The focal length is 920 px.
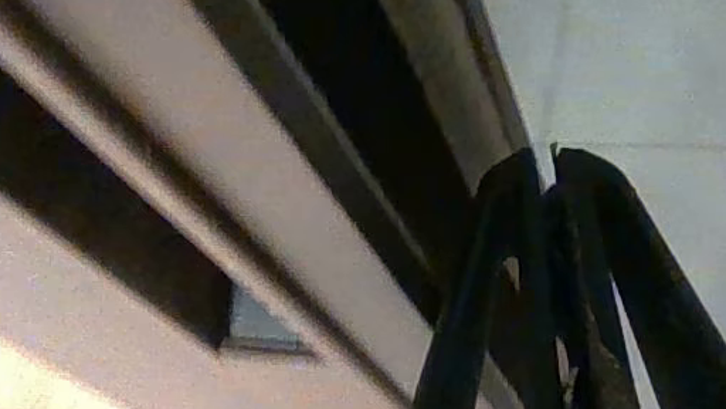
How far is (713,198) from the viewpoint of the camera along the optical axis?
50.65 inches

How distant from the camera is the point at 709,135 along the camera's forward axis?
1.337 metres

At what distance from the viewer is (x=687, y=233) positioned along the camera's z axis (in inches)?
50.17

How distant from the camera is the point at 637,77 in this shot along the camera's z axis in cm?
143.1

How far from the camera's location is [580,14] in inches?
60.31
